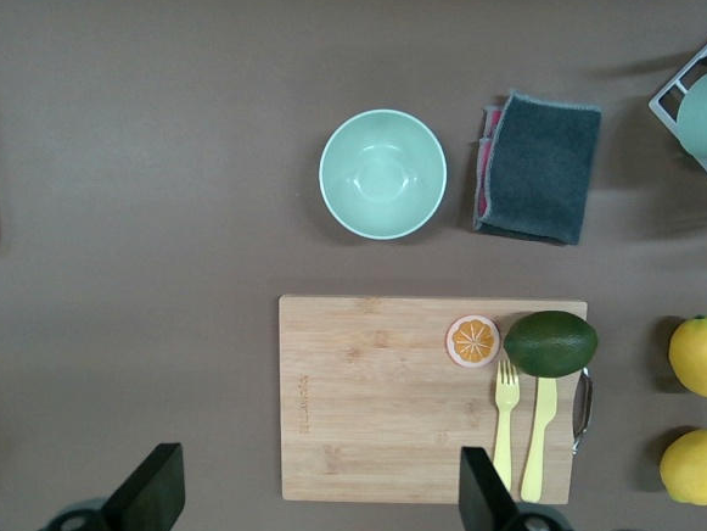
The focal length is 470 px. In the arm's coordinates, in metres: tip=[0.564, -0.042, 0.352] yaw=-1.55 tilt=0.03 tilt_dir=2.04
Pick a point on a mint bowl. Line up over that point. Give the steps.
Mint bowl: pixel (382, 166)
Going straight down, the gripper lands at: (351, 302)
Offset right in the picture ≈ 0.033 m
Offset up in the picture ≈ 0.141 m
Picture right, in the arm's axes = (cos(yaw), sin(yaw)) = (cos(-1.55), sin(-1.55)) = (0.021, -1.000)
Picture up, in the arm's axes = (-sin(yaw), cos(yaw)) = (1.000, 0.021)
Move = offset right × picture right + offset up × picture up = 0.033 × (0.021, -1.000) + 0.141 × (1.000, 0.021) = (0.142, -0.030) m
Goal = tip + move = (0.564, -0.042) + (0.142, -0.030) = (0.706, -0.072) m
Length of the move = √(0.142² + (-0.030)²) = 0.145 m
Lined up to begin with (within 0.02 m)? 0.145 ≥ 0.02, so no
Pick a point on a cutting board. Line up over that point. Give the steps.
Cutting board: pixel (380, 409)
Going straight down, the gripper lands at: (351, 302)
Offset right in the picture ≈ 0.030 m
Offset up in the picture ≈ -0.121 m
Picture right, in the arm's axes = (cos(yaw), sin(yaw)) = (cos(-1.55), sin(-1.55)) = (0.021, -1.000)
Picture up, in the arm's axes = (-sin(yaw), cos(yaw)) = (1.000, 0.021)
Move = offset right × picture right + offset up × picture up = 0.030 × (0.021, -1.000) + (-0.121) × (1.000, 0.021) = (-0.120, -0.033) m
Goal = tip + move = (0.564, -0.042) + (-0.120, -0.033) = (0.444, -0.075) m
Length of the move = √((-0.120)² + (-0.033)²) = 0.124 m
Lined up to begin with (within 0.02 m)? 0.124 ≥ 0.02, so no
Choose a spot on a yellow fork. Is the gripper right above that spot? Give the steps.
Yellow fork: pixel (506, 387)
Going straight down, the gripper lands at: (351, 302)
Offset right in the picture ≈ 0.166 m
Offset up in the picture ≈ -0.092 m
Picture right, in the arm's axes = (cos(yaw), sin(yaw)) = (cos(-1.55), sin(-1.55)) = (0.021, -1.000)
Picture up, in the arm's axes = (-sin(yaw), cos(yaw)) = (1.000, 0.021)
Move = offset right × picture right + offset up × picture up = 0.166 × (0.021, -1.000) + (-0.092) × (1.000, 0.021) = (-0.089, -0.168) m
Goal = tip + move = (0.564, -0.042) + (-0.089, -0.168) = (0.475, -0.210) m
Length of the move = √((-0.089)² + (-0.168)²) = 0.190 m
Lined up (within 0.02 m)? 0.190 ≥ 0.02, so no
